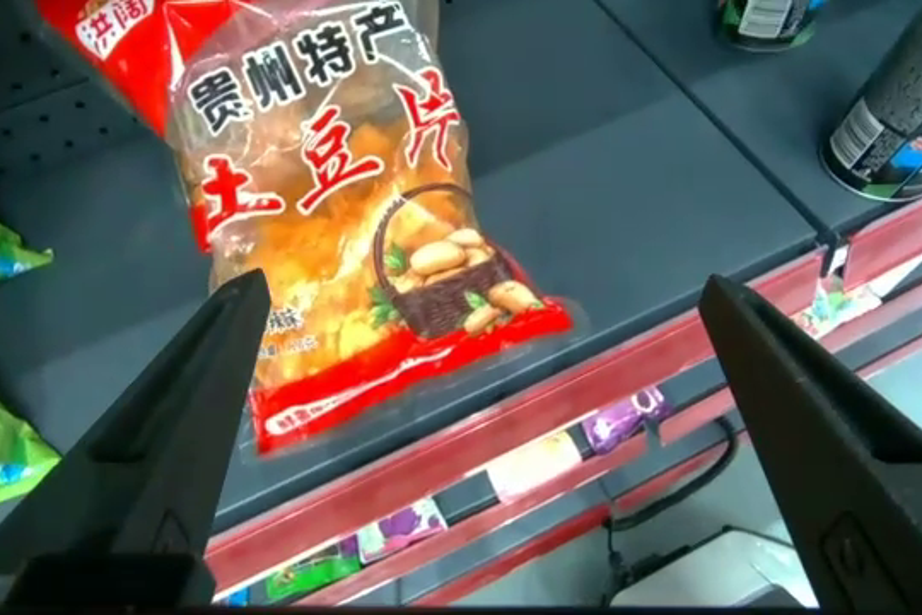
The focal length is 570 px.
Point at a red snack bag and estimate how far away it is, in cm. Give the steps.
Position in the image: (289, 91)
Opposite edges: (191, 219), (450, 93)
Span in the image = √((450 − 191)² + (219 − 93)²) = 288 px
Real span ≈ 14.9 cm
Depth = focal length × real span / span in the image = 570 × 14.9 / 288 = 29.5 cm
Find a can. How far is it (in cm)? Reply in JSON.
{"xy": [912, 134], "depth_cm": 30.2}
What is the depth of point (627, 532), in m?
1.065
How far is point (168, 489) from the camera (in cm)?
8.0
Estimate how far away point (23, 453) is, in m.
0.300
